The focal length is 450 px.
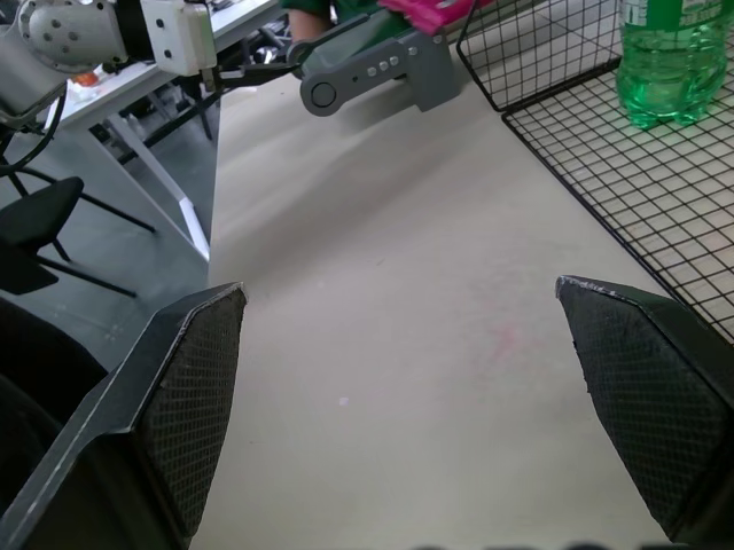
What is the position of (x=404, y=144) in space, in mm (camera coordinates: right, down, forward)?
(40, -117, 409)

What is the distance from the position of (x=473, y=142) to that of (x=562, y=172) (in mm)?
84

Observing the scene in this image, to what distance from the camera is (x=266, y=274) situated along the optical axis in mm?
354

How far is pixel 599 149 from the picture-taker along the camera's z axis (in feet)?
1.063

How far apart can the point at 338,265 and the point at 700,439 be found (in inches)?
10.96

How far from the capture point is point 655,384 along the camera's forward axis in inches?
2.72

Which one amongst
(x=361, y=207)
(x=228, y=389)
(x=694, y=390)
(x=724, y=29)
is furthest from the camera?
(x=361, y=207)

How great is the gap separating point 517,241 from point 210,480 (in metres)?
0.252

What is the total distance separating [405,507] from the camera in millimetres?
203

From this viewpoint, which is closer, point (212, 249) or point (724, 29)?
point (724, 29)

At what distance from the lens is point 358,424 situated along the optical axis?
0.786 ft

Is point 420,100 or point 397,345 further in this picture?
point 420,100

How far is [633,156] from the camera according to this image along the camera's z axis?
0.307m

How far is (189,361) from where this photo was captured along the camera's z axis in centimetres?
7.0

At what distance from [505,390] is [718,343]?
167 mm

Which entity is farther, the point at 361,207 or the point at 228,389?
the point at 361,207

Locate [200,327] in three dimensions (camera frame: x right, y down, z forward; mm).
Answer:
(-27, 9, 75)

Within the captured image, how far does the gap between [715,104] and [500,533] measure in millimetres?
312

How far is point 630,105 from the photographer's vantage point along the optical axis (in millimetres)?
298

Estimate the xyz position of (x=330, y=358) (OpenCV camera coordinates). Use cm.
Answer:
(-1.8, 5.1, 27.6)

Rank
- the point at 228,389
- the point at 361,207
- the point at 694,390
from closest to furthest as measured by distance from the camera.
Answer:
the point at 694,390
the point at 228,389
the point at 361,207

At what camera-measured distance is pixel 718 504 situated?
2.34 inches

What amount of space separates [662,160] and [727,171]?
3.6 centimetres
